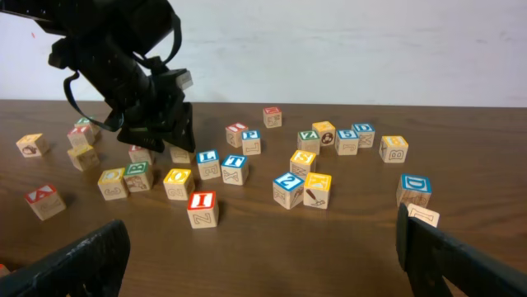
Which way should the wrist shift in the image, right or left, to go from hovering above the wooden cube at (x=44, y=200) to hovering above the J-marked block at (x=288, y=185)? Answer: right
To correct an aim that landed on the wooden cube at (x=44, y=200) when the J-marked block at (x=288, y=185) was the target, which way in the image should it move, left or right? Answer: right
